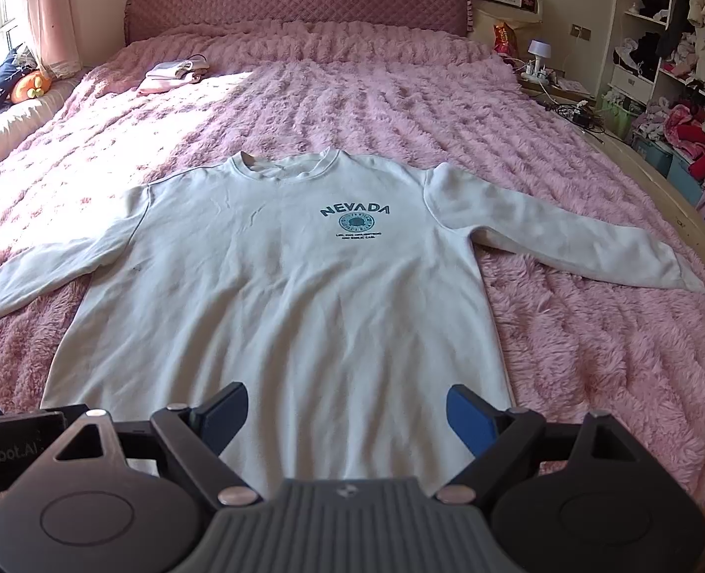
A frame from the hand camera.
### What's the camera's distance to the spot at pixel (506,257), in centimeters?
Somewhere near 46.6 centimeters.

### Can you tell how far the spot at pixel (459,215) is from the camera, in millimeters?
Somewhere near 523 millimeters.

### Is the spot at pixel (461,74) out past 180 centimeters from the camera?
No

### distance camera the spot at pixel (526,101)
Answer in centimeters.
I'd estimate 111.1 centimeters.

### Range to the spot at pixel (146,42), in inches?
About 55.3 inches.

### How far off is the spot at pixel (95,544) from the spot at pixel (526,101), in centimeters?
I get 144.8 centimeters.

